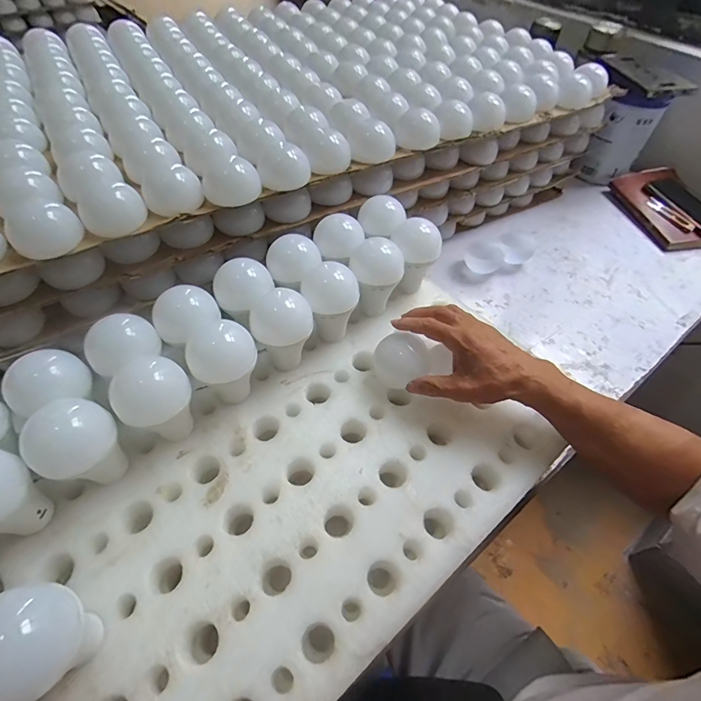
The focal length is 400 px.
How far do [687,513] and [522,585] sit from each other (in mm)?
902

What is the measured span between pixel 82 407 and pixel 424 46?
0.841m

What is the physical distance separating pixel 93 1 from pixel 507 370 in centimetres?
180.4

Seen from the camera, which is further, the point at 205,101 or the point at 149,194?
the point at 205,101

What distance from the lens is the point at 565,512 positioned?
3.893 ft

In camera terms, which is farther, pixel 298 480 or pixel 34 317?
pixel 34 317

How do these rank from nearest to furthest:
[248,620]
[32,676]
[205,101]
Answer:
[32,676] → [248,620] → [205,101]

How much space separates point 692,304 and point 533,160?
366 mm

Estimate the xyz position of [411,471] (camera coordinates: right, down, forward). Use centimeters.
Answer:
(6.1, 12.2, 40.3)

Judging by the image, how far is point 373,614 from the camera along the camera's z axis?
12.89 inches

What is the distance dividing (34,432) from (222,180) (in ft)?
1.054

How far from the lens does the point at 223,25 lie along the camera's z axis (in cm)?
80.8

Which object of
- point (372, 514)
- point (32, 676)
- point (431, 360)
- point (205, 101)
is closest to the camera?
point (32, 676)

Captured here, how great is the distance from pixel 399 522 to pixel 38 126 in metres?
0.662

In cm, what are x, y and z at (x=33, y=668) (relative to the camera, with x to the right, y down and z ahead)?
(-19.2, 19.3, 24.3)

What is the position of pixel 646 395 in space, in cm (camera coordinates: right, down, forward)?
(91.1, 13.8, 123.7)

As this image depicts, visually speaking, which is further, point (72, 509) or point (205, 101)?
point (205, 101)

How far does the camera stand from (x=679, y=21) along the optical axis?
80.9 centimetres

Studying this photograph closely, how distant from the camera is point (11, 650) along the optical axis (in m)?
0.239

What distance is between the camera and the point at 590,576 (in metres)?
1.099

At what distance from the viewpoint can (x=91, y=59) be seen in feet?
2.166

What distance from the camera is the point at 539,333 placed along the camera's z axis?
618 mm

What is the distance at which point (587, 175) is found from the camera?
88.5 centimetres
